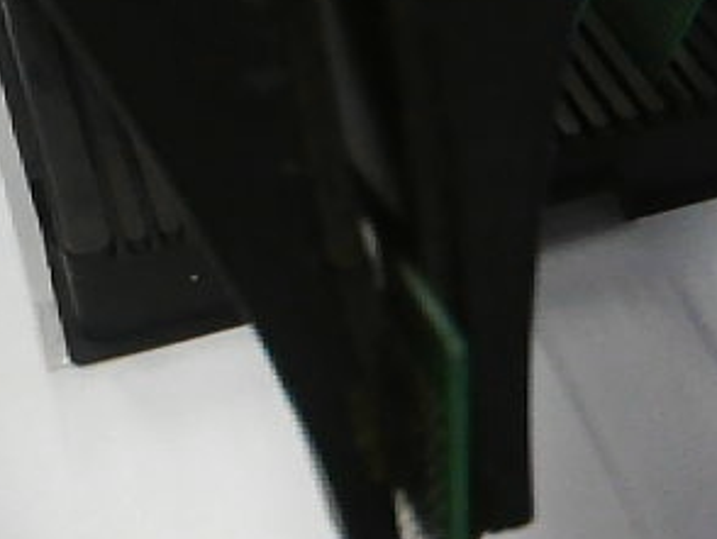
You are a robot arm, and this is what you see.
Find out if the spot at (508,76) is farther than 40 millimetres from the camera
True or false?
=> True.
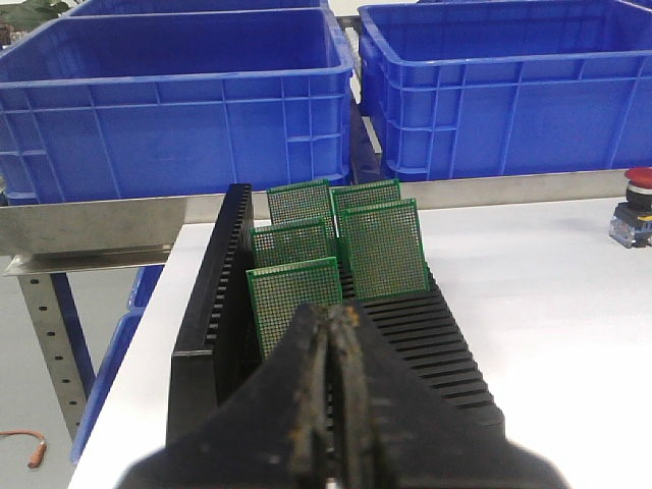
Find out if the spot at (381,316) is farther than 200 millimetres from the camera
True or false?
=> True.
